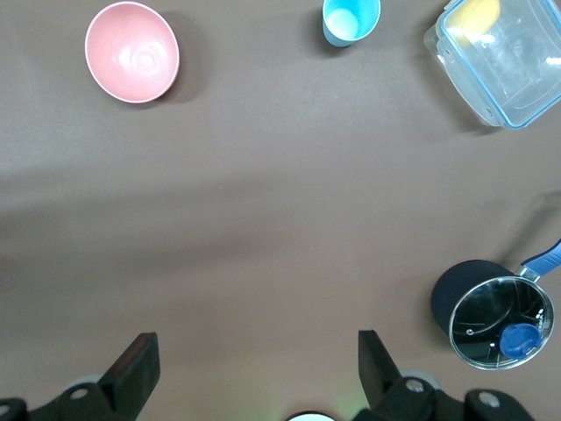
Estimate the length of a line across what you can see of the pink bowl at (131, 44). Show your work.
True size: about 12.9 cm
Edges: (85, 52), (178, 52)
Apparent size = 178 - 85 = 93 px
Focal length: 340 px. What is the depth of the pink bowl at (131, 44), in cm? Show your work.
Distance = focal length * true size / apparent size = 340 * 12.9 / 93 = 47.2 cm
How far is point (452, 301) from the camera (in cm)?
55.2
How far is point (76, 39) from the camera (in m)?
0.522
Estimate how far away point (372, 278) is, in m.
0.615
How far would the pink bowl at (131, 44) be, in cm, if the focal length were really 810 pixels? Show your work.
Distance = focal length * true size / apparent size = 810 * 12.9 / 93 = 112.4 cm
